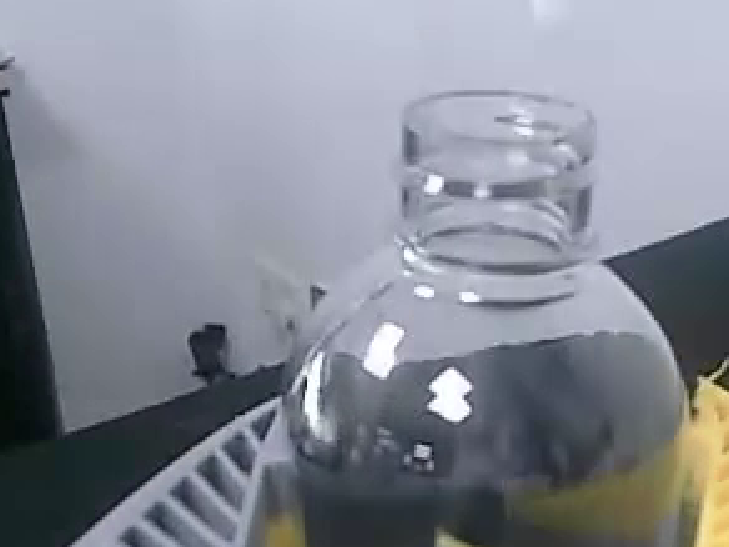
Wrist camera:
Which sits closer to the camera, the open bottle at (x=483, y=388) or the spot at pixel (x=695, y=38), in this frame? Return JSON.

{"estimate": "open bottle at (x=483, y=388)"}

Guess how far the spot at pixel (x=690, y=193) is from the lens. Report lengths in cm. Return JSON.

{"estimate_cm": 93.5}

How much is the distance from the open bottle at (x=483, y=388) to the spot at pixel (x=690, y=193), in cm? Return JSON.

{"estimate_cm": 87.2}

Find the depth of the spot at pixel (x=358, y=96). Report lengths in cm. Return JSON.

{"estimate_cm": 131.0}

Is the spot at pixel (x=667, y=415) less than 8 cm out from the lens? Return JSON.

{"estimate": false}

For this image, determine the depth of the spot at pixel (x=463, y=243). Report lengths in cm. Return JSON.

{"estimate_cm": 11.1}

